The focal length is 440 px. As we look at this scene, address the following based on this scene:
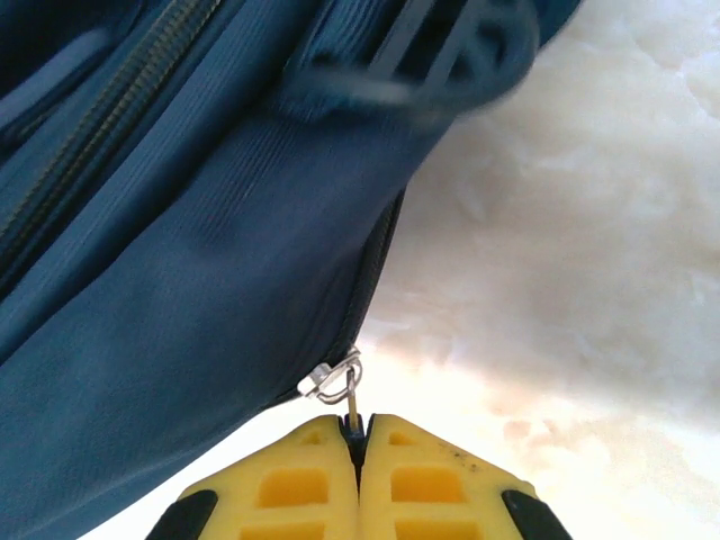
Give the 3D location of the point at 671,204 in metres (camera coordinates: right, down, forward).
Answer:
(0.110, -0.025, 0.155)

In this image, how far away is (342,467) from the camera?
0.070 meters

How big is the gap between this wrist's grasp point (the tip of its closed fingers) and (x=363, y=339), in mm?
81

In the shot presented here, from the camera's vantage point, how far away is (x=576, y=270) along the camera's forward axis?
6.28 inches

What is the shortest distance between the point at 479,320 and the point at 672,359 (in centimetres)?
6.5

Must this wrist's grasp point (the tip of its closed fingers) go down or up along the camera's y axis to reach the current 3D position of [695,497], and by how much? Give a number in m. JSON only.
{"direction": "down", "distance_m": 0.038}

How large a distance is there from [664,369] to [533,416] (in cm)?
4.7

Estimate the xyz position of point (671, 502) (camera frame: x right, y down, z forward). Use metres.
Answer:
(0.103, 0.076, 0.146)

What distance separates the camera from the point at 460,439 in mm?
162

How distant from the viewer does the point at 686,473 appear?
14.6cm

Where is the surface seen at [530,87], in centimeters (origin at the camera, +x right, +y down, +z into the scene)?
(6.6, -7.2, 17.0)

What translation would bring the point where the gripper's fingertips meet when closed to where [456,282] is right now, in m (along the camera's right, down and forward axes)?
(0.036, -0.032, 0.075)

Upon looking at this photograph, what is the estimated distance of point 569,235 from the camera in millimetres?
161

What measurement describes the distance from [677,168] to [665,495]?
4.44 inches

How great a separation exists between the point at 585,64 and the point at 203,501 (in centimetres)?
18.7

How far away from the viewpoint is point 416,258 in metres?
0.172

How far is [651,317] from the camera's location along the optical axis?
0.501ft

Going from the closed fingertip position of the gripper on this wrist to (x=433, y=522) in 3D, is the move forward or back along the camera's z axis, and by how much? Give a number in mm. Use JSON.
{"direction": "back", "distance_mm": 36}

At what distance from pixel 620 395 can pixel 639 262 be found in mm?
47

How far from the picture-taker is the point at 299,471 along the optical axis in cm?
7.0

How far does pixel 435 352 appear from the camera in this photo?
0.548 ft

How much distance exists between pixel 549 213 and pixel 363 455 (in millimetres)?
125
